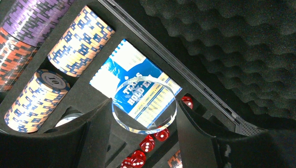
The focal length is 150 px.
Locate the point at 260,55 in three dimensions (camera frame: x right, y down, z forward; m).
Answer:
(0.098, -0.024, 0.134)

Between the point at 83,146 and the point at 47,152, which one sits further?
the point at 83,146

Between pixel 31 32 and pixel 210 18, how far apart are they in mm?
174

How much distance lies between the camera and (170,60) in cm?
18.3

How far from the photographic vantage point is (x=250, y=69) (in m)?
0.15

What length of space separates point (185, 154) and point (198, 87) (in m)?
0.11

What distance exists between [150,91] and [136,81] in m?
0.02

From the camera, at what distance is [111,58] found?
0.551 feet

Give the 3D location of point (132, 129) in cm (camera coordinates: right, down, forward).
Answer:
(-1.9, 4.7, 15.6)

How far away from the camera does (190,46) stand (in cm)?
17.3

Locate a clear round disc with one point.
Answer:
(145, 106)

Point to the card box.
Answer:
[131,75]

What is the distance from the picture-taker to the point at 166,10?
150 millimetres

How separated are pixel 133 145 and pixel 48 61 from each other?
152 mm

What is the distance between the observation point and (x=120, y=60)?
0.17m

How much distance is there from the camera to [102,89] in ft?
0.58

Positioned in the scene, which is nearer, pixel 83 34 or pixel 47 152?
pixel 47 152

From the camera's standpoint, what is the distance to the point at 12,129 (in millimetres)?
189

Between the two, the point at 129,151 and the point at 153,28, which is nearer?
the point at 153,28
